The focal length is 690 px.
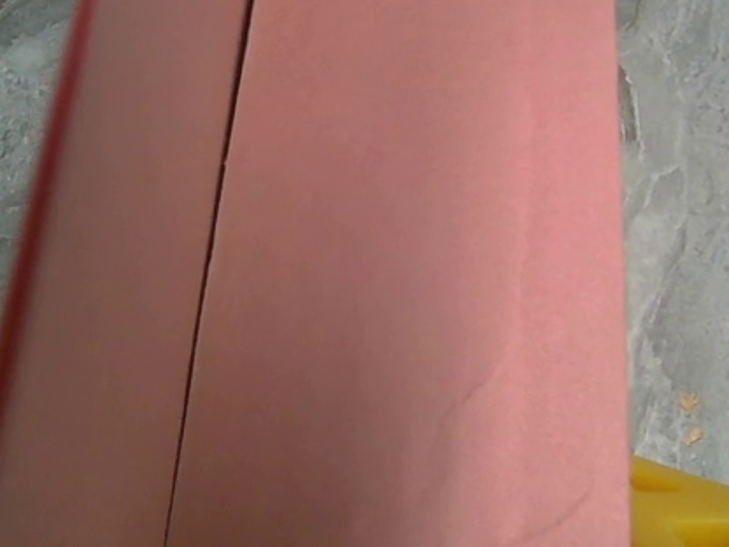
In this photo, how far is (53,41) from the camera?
21.3cm

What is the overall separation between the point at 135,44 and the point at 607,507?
64 mm

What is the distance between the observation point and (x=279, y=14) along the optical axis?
0.075 meters

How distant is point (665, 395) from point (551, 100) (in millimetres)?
104

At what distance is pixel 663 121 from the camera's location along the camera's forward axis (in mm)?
172

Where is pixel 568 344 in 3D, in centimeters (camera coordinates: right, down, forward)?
(2.0, 0.7, 6.8)

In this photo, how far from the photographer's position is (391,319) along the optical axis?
0.224 ft

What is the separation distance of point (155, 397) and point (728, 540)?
59mm

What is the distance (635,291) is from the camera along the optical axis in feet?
0.530

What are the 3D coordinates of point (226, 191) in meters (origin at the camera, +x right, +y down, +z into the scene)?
(-0.014, -0.008, 0.071)

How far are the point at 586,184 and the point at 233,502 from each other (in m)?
0.047

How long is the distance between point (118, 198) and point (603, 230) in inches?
1.92

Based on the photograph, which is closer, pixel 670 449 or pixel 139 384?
pixel 139 384

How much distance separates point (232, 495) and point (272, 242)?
0.024 metres

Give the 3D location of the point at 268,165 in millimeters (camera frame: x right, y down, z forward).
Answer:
(-10, -11, 71)

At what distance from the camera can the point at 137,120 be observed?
0.068 metres

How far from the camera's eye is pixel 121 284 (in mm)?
65

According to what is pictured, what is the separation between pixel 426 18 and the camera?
0.247ft

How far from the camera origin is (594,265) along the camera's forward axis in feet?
0.230
